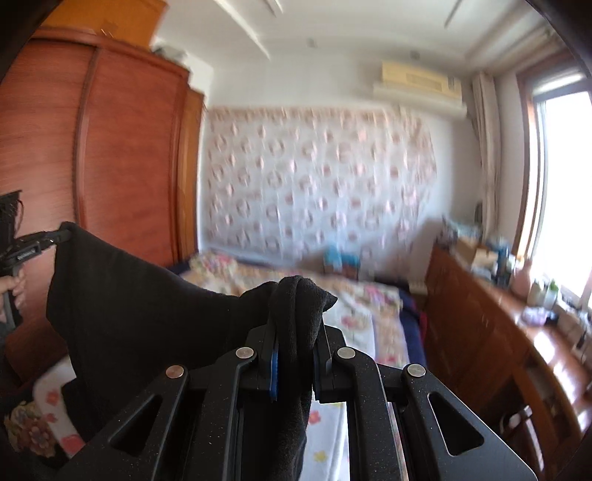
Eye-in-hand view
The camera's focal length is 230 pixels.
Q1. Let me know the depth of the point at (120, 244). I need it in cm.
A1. I'd say 97.7 cm.

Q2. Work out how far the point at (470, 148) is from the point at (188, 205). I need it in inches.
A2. About 113.6 in apart.

